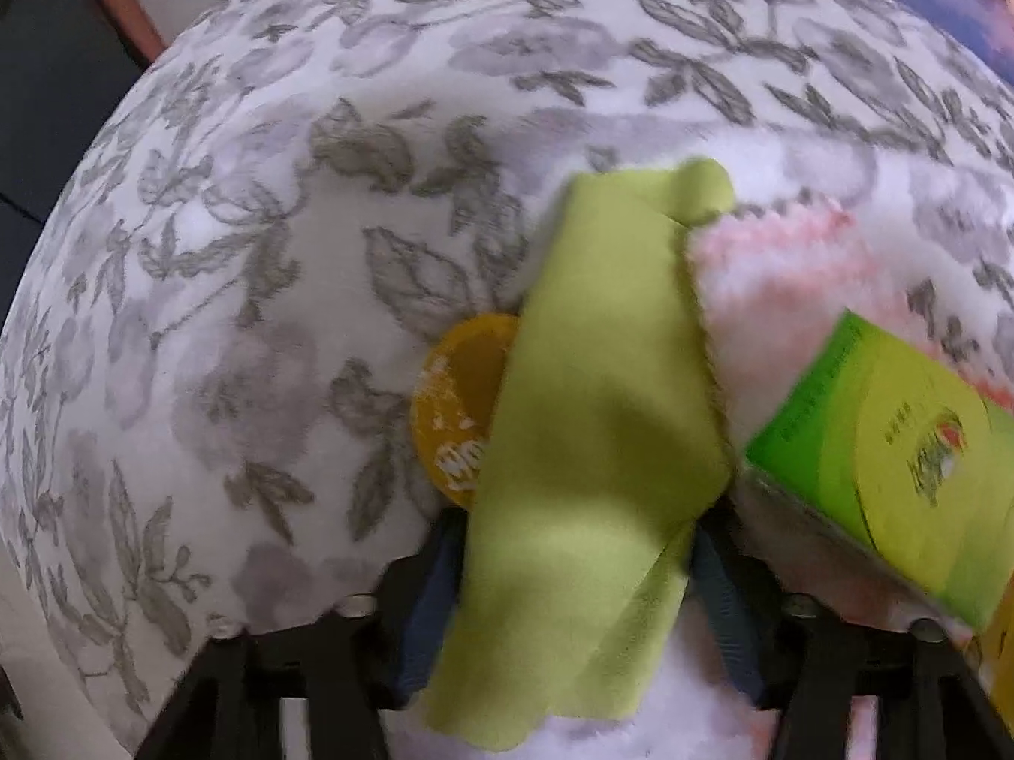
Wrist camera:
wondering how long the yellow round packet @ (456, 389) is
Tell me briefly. At full length, the yellow round packet @ (456, 389) measures close to 43 mm.
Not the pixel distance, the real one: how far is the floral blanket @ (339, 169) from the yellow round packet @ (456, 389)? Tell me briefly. From the floral blanket @ (339, 169) to the yellow round packet @ (456, 389) it is 103 mm.
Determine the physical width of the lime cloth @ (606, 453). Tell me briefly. The real-world width of the lime cloth @ (606, 453) is close to 57 mm.
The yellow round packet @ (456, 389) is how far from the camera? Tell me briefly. In camera coordinates, the yellow round packet @ (456, 389) has a depth of 110 mm.
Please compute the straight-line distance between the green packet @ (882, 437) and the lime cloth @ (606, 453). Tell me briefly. distance from the green packet @ (882, 437) to the lime cloth @ (606, 453) is roughly 59 mm
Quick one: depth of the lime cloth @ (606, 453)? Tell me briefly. Relative to the camera, the lime cloth @ (606, 453) sits at a depth of 103 mm.
